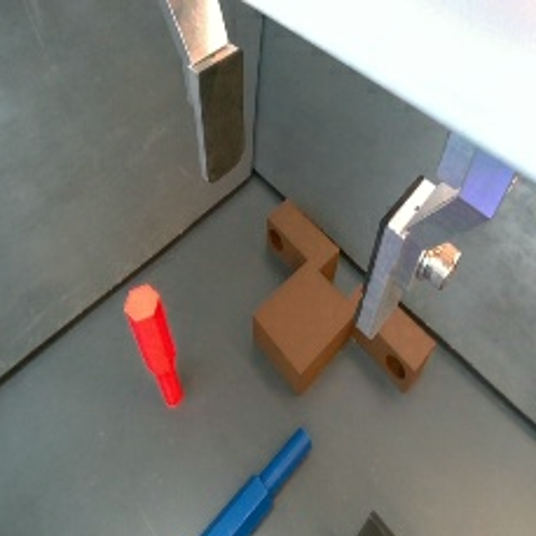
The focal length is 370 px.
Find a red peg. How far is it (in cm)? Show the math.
Position in the image: (143, 307)
Opposite edges: (141, 352), (171, 340)
Size in the image = √((171 − 141)² + (352 − 340)²) = 32 px
True size ≈ 2.1 cm
Distance = focal length × true size / size in the image = 370 × 2.1 / 32 = 24.3 cm
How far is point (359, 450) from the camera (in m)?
0.294
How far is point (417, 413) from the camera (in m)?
0.309
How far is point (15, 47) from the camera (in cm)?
30.3
